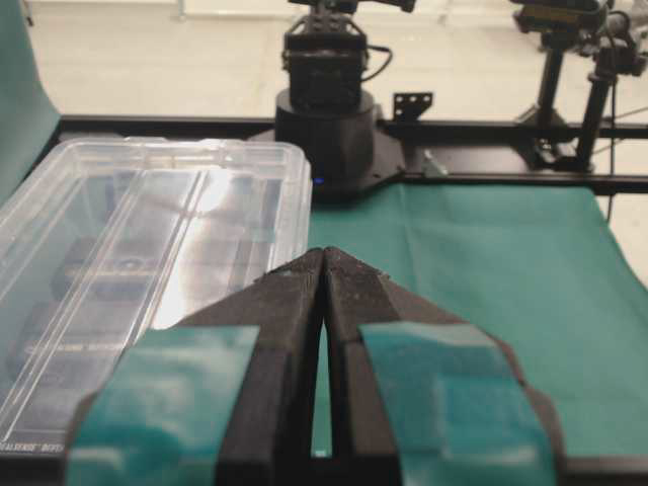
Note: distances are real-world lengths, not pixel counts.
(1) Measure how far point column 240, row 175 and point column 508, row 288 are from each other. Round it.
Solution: About 31 centimeters.
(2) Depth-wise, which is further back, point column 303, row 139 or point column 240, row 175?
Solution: Point column 303, row 139.
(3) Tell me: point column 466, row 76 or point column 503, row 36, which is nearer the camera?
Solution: Point column 466, row 76.
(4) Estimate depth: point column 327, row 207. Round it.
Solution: About 76 centimeters.
